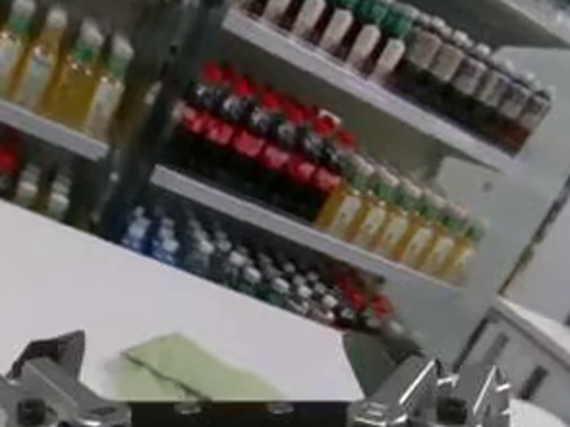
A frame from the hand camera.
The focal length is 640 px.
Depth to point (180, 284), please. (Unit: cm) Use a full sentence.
The depth of point (180, 284) is 61.0 centimetres.
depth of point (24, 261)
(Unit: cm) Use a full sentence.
Point (24, 261) lies at roughly 48.6 centimetres from the camera.
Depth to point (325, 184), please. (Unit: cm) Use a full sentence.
The distance from the camera to point (325, 184) is 151.6 centimetres.
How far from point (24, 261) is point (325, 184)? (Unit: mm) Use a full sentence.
distance from point (325, 184) to point (24, 261) is roughly 1077 millimetres
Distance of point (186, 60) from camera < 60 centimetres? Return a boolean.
False
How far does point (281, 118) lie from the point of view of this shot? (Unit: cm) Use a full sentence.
Looking through the camera, point (281, 118) is about 145.1 centimetres away.
